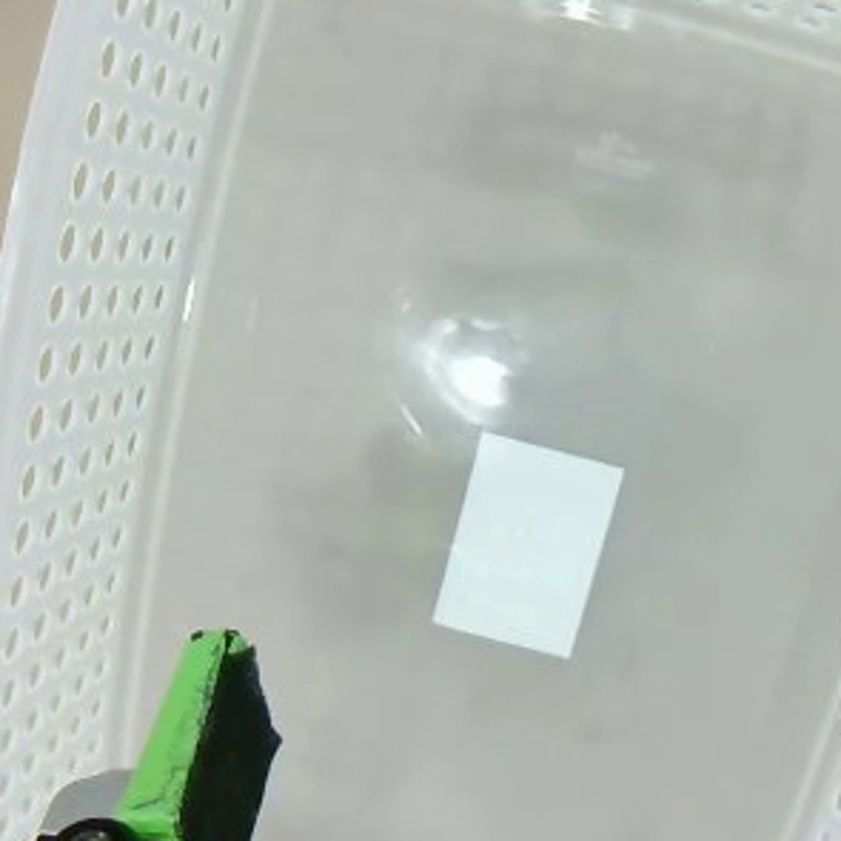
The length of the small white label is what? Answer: about 5.1 centimeters
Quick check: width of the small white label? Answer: about 3.6 centimeters
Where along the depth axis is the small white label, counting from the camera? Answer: about 25.4 centimeters
